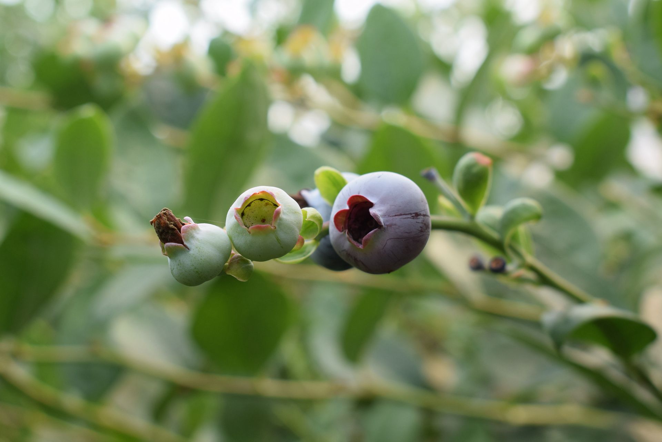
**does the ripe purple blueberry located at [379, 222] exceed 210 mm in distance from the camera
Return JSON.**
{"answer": false}

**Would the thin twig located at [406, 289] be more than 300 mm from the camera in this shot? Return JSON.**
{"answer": false}

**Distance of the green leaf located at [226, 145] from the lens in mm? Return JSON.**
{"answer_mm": 183}

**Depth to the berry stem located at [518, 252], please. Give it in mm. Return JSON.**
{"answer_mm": 127}

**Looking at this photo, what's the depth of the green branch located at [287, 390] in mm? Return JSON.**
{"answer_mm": 241}

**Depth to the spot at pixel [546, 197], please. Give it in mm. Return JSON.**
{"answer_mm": 193}

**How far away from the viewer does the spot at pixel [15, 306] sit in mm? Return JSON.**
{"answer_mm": 197}

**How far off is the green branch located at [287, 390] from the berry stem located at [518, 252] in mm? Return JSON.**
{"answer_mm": 129}

